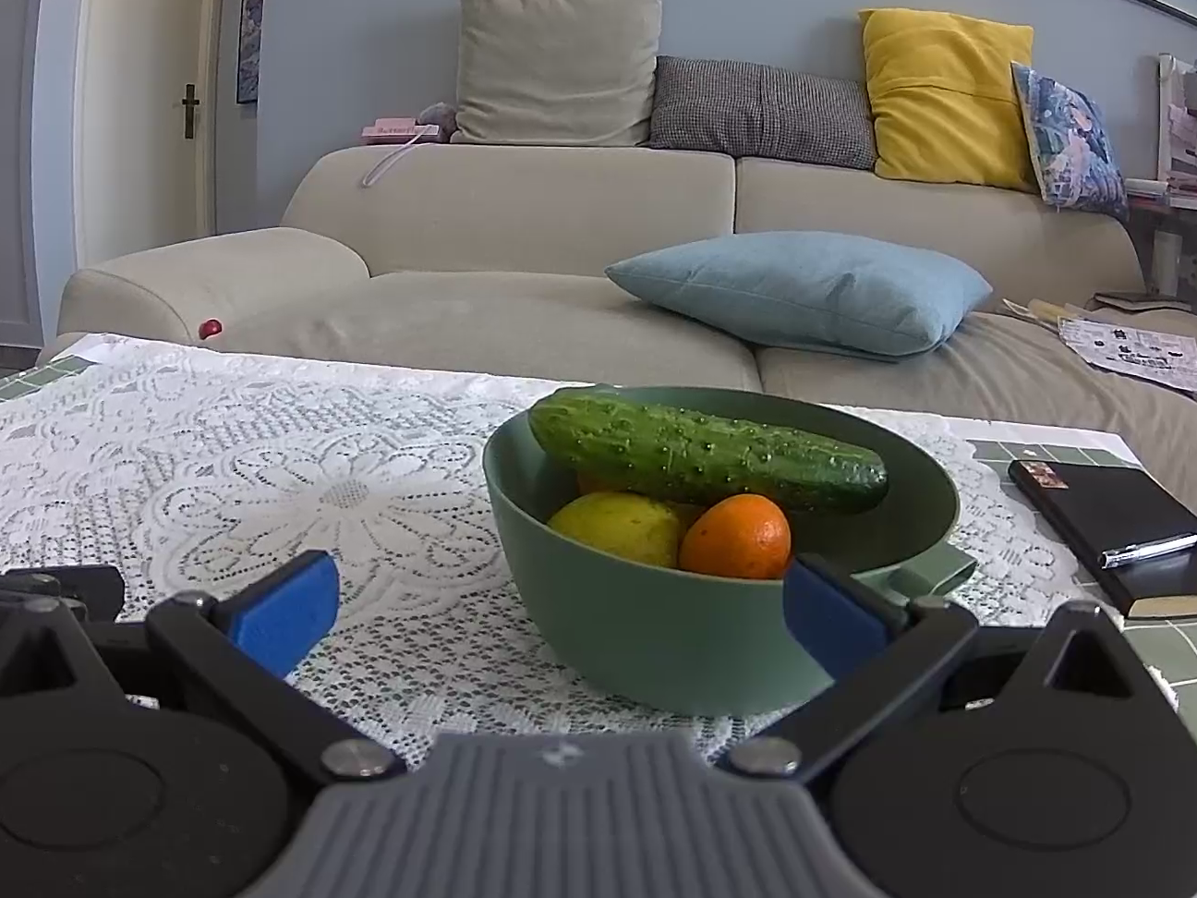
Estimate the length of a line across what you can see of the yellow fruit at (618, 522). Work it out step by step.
True size: about 5.1 cm
Edge pixels: (564, 506), (680, 541)
Apparent size = sqrt((680 - 564)^2 + (541 - 506)^2) = 121 px
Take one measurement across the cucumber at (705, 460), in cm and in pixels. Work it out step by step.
True size: about 3.6 cm
Edge pixels: (697, 503), (714, 417)
Apparent size = sqrt((714 - 697)^2 + (503 - 417)^2) = 88 px
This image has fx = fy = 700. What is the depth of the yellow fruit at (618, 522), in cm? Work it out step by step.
Depth = focal length * true size / apparent size = 700 * 5.1 / 121 = 29.5 cm
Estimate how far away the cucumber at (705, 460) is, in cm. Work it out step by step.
Depth = focal length * true size / apparent size = 700 * 3.6 / 88 = 28.6 cm
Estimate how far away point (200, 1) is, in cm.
249.3
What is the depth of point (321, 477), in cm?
43.0
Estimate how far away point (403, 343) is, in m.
0.792
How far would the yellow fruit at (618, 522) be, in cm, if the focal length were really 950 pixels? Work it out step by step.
Depth = focal length * true size / apparent size = 950 * 5.1 / 121 = 40.0 cm
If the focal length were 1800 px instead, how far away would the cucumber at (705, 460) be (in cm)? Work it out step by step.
Depth = focal length * true size / apparent size = 1800 * 3.6 / 88 = 73.6 cm
